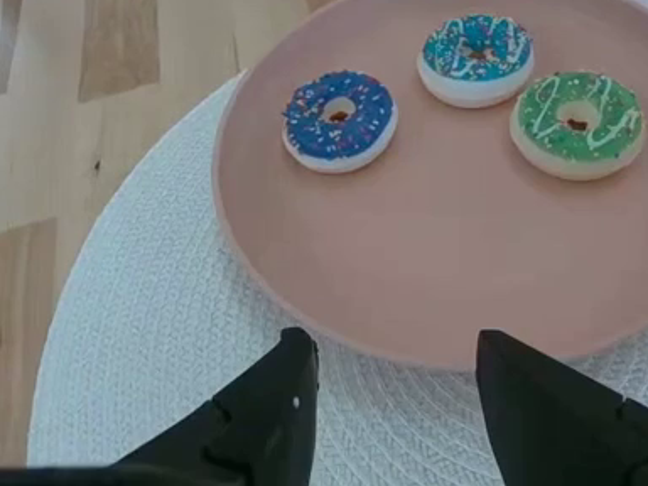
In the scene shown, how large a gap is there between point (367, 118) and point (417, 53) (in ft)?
0.18

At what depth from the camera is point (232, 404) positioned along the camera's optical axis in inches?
2.89

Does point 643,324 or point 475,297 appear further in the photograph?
point 475,297

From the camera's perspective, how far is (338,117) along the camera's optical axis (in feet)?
0.76

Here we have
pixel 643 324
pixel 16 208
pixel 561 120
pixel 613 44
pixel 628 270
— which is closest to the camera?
pixel 643 324

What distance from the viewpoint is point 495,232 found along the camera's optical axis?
8.12 inches

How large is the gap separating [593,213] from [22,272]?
0.783 feet

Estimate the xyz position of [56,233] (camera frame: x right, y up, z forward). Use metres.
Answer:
(-0.121, 0.004, 0.252)

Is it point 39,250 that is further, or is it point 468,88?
point 39,250

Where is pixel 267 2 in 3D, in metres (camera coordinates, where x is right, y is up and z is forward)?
(-0.032, 0.137, 0.316)

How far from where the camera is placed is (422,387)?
18.6cm

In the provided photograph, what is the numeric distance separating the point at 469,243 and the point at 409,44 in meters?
0.11

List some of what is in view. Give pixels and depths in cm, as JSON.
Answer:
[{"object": "white mat", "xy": [140, 372], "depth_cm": 20.5}]

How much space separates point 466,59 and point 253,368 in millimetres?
191

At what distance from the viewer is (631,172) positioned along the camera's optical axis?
0.20 m

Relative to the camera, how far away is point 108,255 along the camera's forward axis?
23.7cm

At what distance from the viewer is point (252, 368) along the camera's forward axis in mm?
87

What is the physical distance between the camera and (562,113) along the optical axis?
0.21m
